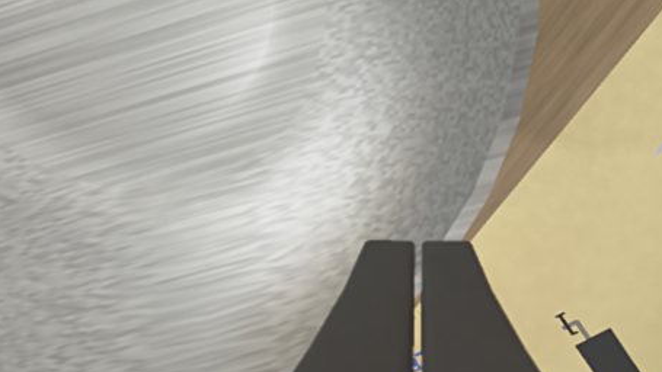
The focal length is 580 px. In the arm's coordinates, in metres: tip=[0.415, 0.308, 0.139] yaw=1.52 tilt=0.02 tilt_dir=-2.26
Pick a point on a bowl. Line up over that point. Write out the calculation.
Bowl: at (216, 61)
Going straight down, the gripper lands at: (422, 159)
Gap right in the image ≈ -0.049 m
Gap up in the image ≈ 0.016 m
Image right, in the arm's axes = (cos(yaw), sin(yaw)) = (cos(1.52), sin(1.52)) = (0.051, 0.999)
Image up, in the arm's axes = (-sin(yaw), cos(yaw)) = (-0.999, 0.051)
Move = gap right * image right + gap up * image up = -0.049 * (0.051, 0.999) + 0.016 * (-0.999, 0.051) = (-0.018, -0.048) m
New position = tip + move = (0.415, 0.308) + (-0.018, -0.048) = (0.397, 0.260) m
Length of the move = sqrt((-0.018)^2 + (-0.048)^2) = 0.051 m
Lined up already (within 0.02 m)? 0.051 >= 0.02, so no
